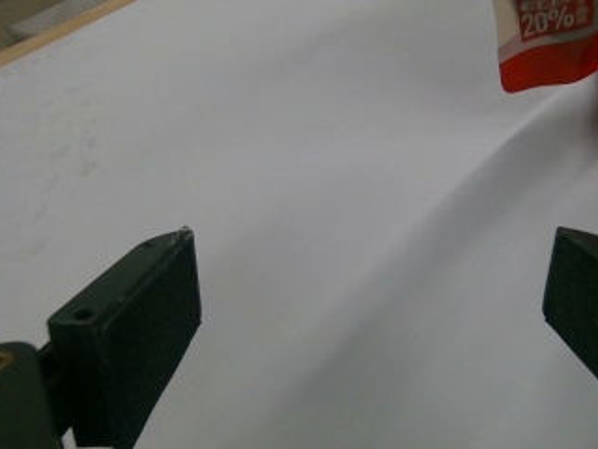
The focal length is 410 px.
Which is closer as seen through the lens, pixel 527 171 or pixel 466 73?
pixel 527 171

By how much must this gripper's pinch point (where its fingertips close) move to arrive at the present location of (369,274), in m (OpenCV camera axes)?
(0.011, 0.013, 0.051)

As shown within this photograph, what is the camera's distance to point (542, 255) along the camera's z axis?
150 mm

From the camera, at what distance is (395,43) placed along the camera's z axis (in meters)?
0.250

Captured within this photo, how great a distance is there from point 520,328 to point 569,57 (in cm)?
10.3

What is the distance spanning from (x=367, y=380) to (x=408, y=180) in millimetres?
92

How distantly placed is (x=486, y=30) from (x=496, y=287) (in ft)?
0.569

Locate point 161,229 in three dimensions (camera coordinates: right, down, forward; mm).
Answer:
(-66, 2, 203)

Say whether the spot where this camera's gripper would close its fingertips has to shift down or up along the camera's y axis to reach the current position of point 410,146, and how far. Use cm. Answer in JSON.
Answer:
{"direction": "up", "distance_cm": 4.6}

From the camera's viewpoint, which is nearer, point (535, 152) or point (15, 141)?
point (535, 152)

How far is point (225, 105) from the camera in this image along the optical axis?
25.0cm

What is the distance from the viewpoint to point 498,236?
15.9 cm

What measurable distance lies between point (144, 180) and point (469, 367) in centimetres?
18.4

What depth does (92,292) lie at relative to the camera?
7.3 centimetres

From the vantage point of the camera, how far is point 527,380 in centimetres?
12.7

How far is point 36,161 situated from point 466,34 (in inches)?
10.79

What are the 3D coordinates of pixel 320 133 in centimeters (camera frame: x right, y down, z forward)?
(1.2, -4.9, 21.7)

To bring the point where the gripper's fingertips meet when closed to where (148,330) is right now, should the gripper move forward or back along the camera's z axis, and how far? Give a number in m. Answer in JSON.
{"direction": "back", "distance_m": 0.035}

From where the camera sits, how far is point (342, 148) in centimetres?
20.8

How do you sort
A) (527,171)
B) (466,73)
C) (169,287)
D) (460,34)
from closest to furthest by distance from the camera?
1. (169,287)
2. (527,171)
3. (466,73)
4. (460,34)

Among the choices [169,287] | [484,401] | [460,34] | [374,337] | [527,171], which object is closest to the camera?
[169,287]

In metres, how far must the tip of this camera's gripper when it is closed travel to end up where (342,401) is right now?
0.059

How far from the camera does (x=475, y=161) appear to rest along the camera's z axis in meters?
0.183

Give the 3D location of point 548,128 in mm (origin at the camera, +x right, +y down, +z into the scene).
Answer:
(119, -46, 185)

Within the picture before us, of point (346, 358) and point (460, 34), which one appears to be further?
point (460, 34)

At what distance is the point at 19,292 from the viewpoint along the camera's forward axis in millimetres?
199

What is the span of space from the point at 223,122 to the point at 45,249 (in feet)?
0.374
